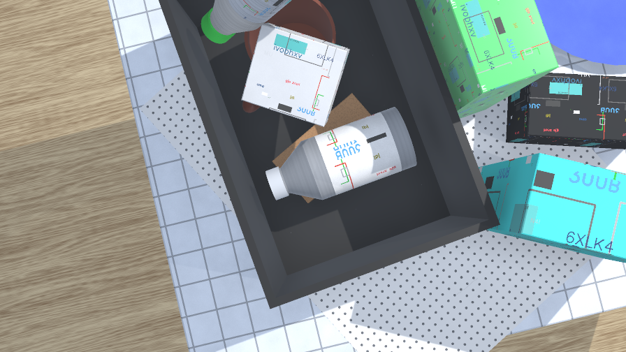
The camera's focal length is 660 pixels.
(1) How much depth separates the box at (559, 204) from the bottle at (346, 158)? A rough figure will do. Tell me briefly.
Solution: Close to 12cm.
(2) Which is the closer of the two, pixel (603, 37) or pixel (455, 98)? Tell me briefly.
Solution: Pixel (455, 98), by the look of it.
(3) Find the distance between the box at (559, 204) and pixel (304, 167). A rough figure will do. Tell me briefly.
Solution: About 23cm apart.
(4) Who's farther from the camera here, pixel (411, 123) or pixel (379, 263)? Tell me briefly.
Solution: It's pixel (411, 123).
(5) What's the camera's distance to pixel (314, 33)? A rough figure will do. Tell me briefly.
Solution: Roughly 71cm from the viewpoint.
(6) is pixel (304, 167) closer than 40cm to the camera
Solution: no
